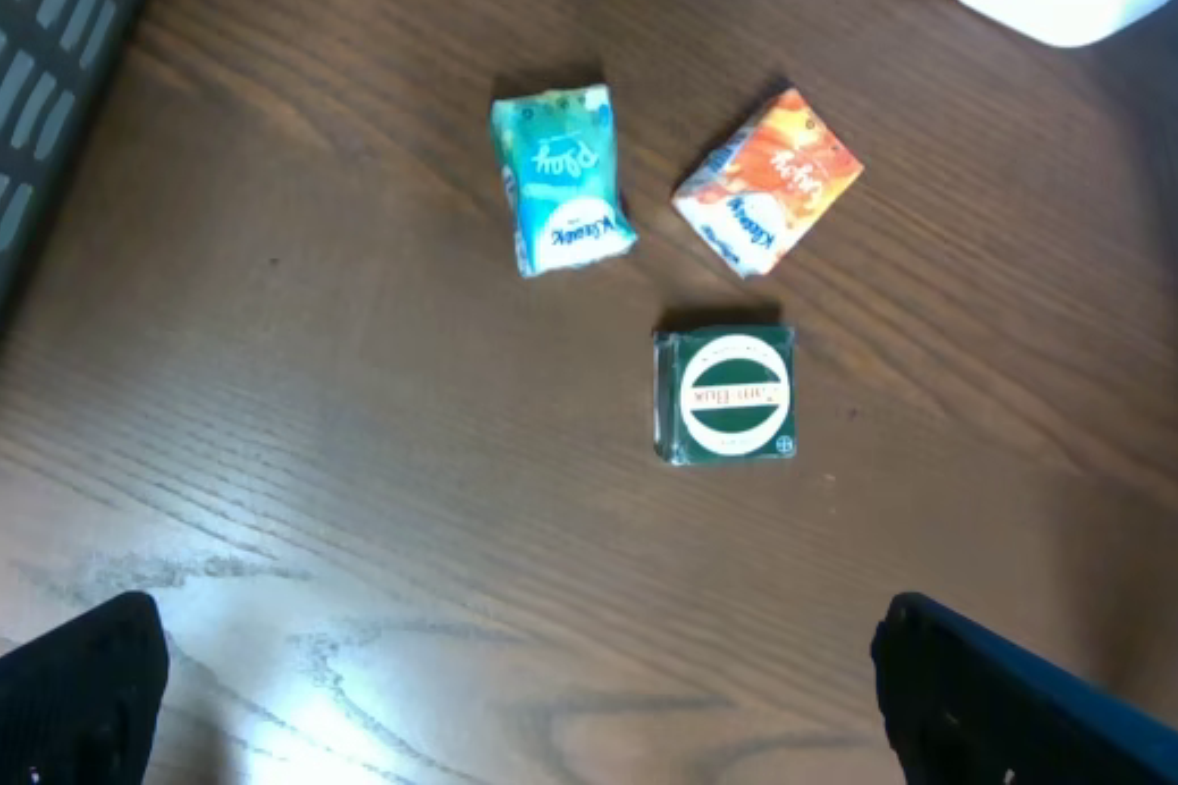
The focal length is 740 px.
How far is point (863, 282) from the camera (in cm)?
38.0
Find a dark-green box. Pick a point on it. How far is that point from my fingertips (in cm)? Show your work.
Where the fingertips would meet: at (507, 638), depth ≈ 9.5 cm
Dark-green box: at (722, 366), depth ≈ 34.1 cm
Forward = object depth - fingertip depth = 34.1 - 9.5 = 24.6 cm
Right of the fingertips ≈ 9.7 cm
Down from the fingertips ≈ -3.9 cm
Total distance = √(forward² + right² + down²) = √(24.6² + 9.7² + (-3.9)²) = 26.7 cm
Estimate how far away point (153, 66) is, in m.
0.312
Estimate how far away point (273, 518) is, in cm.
33.3
